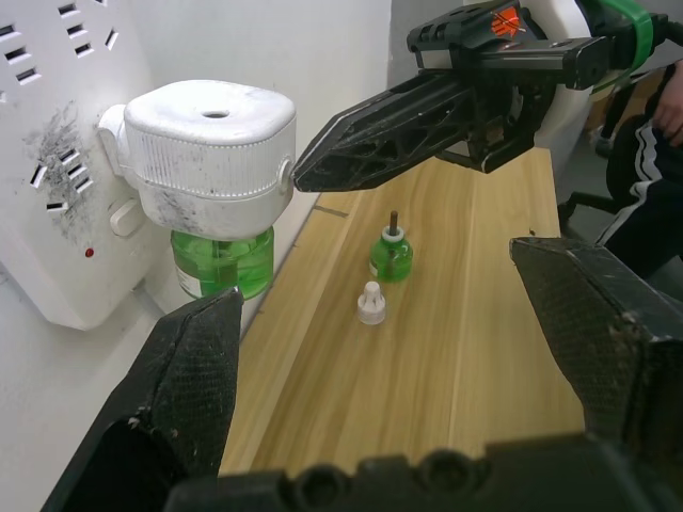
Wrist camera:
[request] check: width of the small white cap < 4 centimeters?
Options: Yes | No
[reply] Yes
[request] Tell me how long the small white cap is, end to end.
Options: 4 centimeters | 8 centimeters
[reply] 4 centimeters
